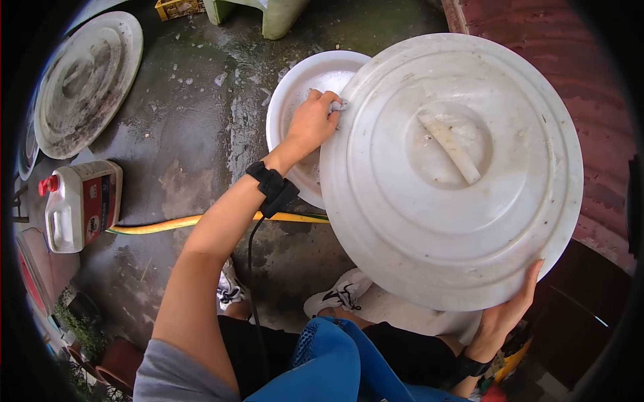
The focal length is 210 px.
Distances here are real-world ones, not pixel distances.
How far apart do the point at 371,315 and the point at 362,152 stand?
665mm

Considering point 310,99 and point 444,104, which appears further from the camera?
point 310,99

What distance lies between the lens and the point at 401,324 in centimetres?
84.3

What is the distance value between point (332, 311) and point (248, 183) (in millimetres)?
437

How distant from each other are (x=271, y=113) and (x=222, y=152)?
17.9 centimetres

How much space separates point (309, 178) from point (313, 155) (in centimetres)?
5.6

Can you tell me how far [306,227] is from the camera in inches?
21.69

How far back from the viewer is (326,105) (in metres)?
0.318

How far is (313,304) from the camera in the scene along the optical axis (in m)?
0.580

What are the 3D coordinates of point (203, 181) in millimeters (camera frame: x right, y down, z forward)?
(-298, -62, 431)

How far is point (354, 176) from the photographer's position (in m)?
0.360

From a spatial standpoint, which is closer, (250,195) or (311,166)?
(250,195)

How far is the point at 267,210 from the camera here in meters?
0.320

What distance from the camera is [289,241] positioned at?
54.7cm

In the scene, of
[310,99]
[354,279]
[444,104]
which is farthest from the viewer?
[354,279]

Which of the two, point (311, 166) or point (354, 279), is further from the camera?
point (354, 279)

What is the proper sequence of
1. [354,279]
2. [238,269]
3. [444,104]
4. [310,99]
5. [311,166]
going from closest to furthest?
[444,104], [310,99], [311,166], [238,269], [354,279]

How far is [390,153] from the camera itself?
31.3 centimetres

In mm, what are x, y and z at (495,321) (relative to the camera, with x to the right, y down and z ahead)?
(233, 158, 179)

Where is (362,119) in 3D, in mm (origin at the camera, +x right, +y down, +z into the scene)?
(64, -162, 352)

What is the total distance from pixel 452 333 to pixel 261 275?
160.6 centimetres

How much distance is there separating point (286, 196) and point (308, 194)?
0.076 meters

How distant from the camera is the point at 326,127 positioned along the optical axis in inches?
12.52
